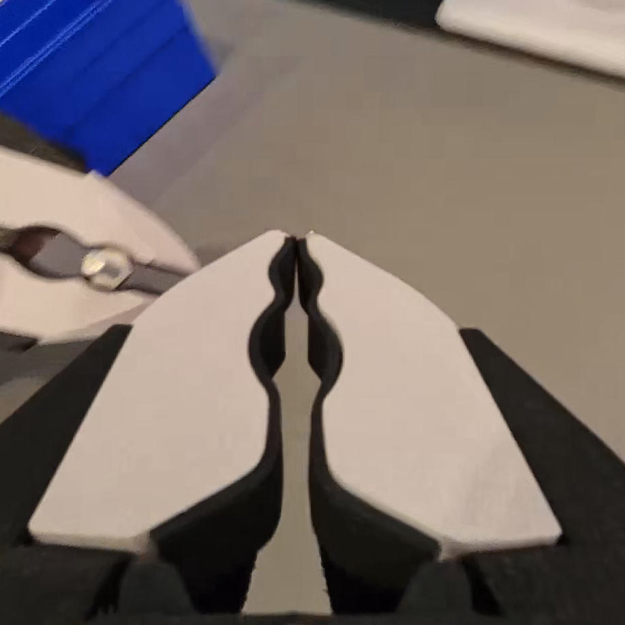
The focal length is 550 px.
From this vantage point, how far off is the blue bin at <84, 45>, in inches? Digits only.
14.8
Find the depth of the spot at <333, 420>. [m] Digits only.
0.079
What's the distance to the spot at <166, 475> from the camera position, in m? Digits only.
0.070
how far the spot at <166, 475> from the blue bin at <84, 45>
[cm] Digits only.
40.0
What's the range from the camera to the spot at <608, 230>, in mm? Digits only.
248
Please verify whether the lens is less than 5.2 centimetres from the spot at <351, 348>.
no
